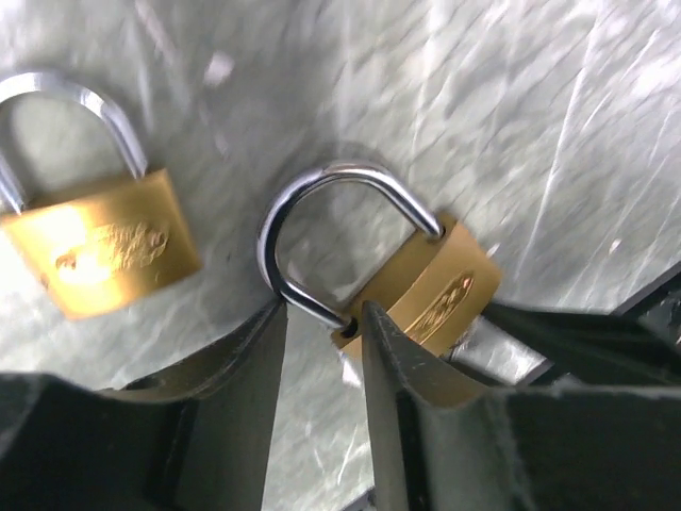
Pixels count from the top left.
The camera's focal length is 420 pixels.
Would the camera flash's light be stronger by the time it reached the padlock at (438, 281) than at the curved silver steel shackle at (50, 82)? no
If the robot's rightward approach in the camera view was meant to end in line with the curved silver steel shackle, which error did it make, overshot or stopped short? overshot
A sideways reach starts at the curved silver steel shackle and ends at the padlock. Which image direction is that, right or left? right
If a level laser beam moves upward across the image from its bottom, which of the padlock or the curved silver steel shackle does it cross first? the padlock
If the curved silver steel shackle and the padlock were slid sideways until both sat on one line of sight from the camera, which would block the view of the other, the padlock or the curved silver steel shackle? the curved silver steel shackle
